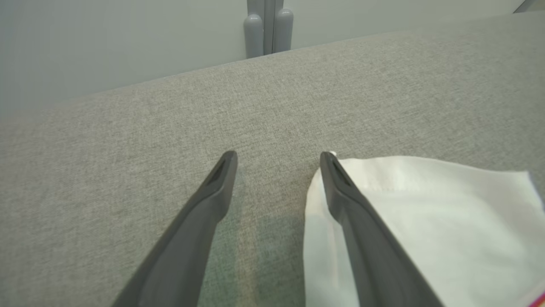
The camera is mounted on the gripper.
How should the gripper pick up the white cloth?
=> Pinch a raised edge or fold gently between the fingers and lift slowly.
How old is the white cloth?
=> I can't tell the cloth's age from a photo.
whats closer to the camera the surface at (56, 21) or the surface at (453, 160)
=> The surface at (453, 160)
Estimate the true distance between the pale wall at (107, 42) and the surface at (56, 21). Round it. Don't use digits.
=> Seven centimetres
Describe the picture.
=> Two dark gripper fingers reach over a speckled grey surface, with a white cloth-like item at the lower right, a bit of red at the right edge, and a pale upright surface with grey fittings behind.
Which has the larger depth value, the surface at (151, 189) or the surface at (267, 285)?
=> The surface at (151, 189)
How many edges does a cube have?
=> Twelve edges.
Can you tell if the pale wall at (107, 42) is more than 18 centimetres away from the camera?
=> Yes
